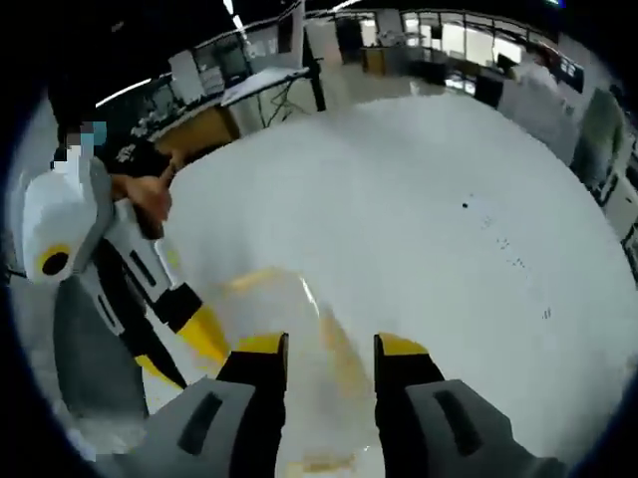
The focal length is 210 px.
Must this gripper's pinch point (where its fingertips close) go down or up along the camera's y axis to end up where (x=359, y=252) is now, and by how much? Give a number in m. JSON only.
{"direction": "up", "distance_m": 0.043}

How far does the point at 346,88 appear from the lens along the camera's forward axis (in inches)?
116.09

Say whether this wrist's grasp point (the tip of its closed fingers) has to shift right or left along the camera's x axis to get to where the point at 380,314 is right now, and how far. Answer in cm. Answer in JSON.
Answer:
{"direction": "right", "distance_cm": 4.8}

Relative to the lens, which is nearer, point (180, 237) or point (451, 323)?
point (451, 323)

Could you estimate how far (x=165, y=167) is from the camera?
26.43 inches

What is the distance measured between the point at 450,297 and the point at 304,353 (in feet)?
0.58

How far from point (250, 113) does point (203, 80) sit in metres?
0.74

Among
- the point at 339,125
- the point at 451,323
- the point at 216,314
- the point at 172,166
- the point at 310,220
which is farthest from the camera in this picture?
the point at 172,166

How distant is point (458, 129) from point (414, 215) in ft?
1.24

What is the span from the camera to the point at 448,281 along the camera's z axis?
0.729 ft

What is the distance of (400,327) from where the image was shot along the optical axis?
0.672 feet

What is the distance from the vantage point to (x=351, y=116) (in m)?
0.52

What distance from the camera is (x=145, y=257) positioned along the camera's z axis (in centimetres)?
8.6

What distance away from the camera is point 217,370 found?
0.654 ft

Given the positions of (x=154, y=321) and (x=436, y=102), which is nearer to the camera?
(x=154, y=321)

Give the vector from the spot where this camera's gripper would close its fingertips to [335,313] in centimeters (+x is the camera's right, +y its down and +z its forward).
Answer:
(-0.1, 2.4, 9.9)

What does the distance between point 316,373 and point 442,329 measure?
14.4cm

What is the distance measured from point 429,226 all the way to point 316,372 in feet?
0.77

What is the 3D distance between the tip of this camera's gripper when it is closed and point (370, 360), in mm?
97

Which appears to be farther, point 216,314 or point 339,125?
point 339,125

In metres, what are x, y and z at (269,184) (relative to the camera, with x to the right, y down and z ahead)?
(-0.107, -0.109, 0.379)

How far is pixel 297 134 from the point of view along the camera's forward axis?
491 millimetres

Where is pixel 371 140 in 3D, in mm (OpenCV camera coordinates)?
(99, -225, 421)

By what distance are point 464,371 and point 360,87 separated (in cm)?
401.8

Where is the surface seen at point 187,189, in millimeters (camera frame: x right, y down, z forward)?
(-353, -135, 444)

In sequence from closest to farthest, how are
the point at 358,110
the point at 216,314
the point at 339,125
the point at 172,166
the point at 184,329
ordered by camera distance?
the point at 184,329 → the point at 216,314 → the point at 339,125 → the point at 358,110 → the point at 172,166

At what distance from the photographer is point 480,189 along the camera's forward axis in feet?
0.97
